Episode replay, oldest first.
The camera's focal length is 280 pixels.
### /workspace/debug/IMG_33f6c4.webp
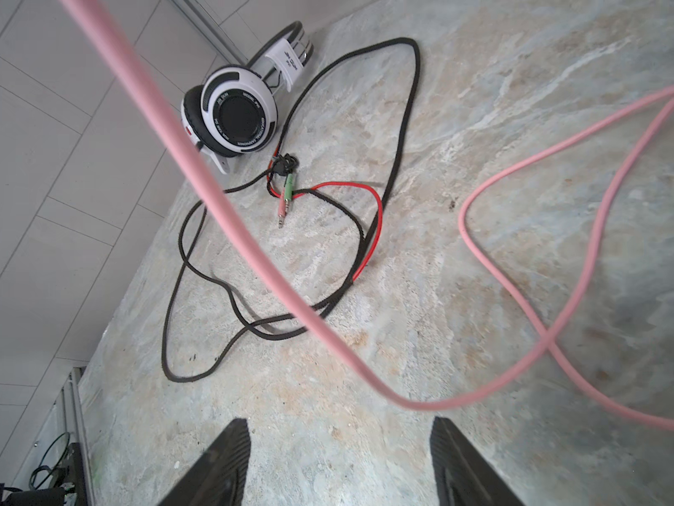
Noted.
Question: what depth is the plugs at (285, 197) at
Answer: 331 millimeters.

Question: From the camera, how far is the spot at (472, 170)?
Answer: 211 millimeters.

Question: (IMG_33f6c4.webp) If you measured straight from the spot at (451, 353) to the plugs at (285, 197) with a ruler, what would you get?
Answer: 237 millimeters.

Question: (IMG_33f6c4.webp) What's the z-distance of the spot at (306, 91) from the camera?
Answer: 407 millimeters.

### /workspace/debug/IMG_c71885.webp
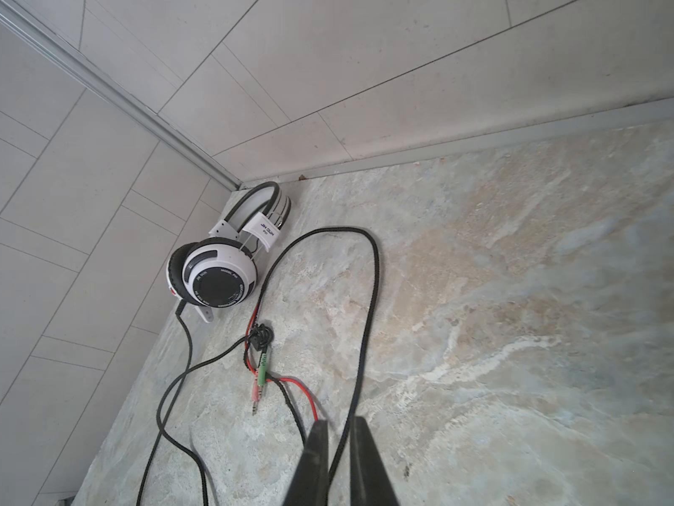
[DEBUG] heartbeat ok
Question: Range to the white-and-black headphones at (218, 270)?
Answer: 379 millimeters.

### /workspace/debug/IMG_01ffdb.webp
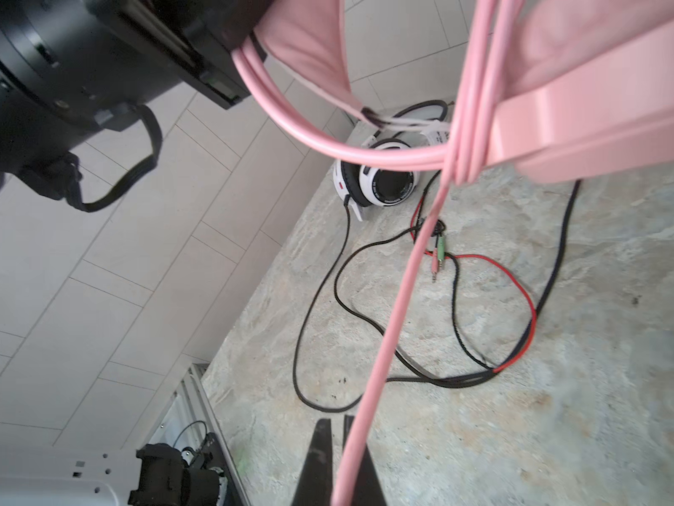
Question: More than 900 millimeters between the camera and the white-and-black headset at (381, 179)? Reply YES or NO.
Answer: NO.

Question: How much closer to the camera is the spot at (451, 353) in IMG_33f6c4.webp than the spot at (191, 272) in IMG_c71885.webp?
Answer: 218 millimeters.

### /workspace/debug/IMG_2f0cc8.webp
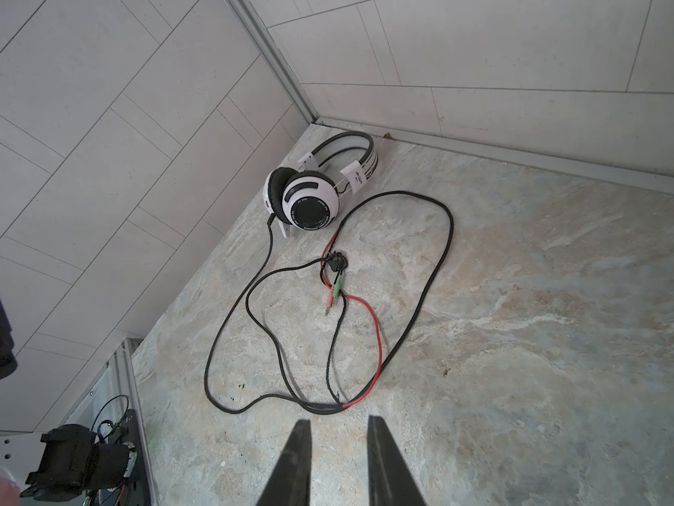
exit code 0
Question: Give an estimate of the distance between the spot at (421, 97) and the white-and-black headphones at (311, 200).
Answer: 246 millimeters.

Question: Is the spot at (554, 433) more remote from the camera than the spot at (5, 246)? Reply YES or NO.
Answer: NO.

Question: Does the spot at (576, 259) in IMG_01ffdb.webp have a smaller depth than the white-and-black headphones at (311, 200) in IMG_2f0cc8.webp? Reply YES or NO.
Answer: YES.

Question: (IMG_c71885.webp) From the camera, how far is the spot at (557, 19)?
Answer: 216 millimeters.

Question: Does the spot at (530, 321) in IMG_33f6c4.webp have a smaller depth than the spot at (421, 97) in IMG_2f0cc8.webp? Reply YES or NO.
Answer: YES.

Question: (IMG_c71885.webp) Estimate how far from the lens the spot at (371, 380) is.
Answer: 245 millimeters.

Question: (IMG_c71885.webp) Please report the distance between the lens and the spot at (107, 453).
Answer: 510 millimeters.

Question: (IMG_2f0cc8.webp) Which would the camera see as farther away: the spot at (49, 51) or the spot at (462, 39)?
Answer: The spot at (49, 51).

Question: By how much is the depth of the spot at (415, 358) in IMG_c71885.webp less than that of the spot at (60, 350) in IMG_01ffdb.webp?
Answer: 306 millimeters.

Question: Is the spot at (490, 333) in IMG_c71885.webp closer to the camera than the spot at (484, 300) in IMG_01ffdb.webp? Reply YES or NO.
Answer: YES.

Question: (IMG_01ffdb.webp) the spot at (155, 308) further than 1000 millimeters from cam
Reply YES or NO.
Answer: NO.

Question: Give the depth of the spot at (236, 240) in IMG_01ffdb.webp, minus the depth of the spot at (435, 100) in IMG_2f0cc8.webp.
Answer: 216 millimeters.

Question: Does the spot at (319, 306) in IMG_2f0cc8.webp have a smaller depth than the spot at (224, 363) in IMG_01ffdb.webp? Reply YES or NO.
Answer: YES.

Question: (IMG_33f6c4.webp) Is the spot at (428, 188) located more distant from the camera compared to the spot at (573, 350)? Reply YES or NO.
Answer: YES.

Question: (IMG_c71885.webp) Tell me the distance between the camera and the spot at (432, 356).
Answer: 221 millimeters.

